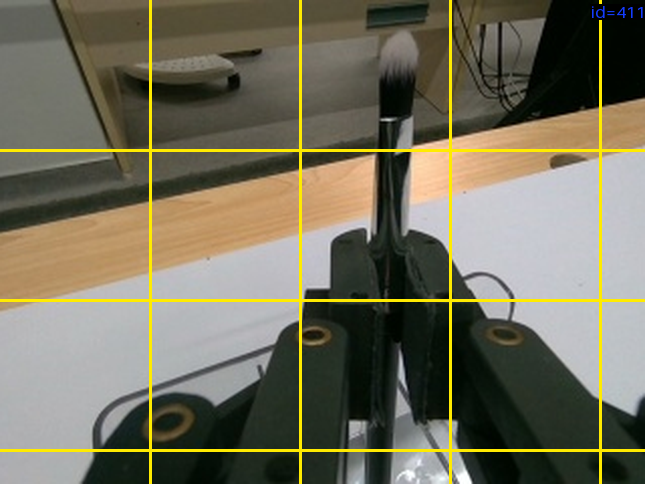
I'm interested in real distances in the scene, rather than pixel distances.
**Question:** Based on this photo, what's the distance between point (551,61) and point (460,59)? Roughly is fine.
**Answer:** 30 cm

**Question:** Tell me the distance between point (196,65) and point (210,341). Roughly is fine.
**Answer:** 161 cm

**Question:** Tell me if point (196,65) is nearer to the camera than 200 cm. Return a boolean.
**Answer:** true

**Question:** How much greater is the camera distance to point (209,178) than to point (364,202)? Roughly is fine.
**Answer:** 98 cm

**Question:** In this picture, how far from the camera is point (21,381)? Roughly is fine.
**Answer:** 23 cm

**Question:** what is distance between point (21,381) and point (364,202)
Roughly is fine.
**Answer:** 25 cm

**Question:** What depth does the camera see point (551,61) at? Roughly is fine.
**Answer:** 134 cm

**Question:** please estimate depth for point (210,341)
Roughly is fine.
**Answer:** 24 cm

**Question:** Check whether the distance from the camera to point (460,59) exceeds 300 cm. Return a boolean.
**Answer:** false

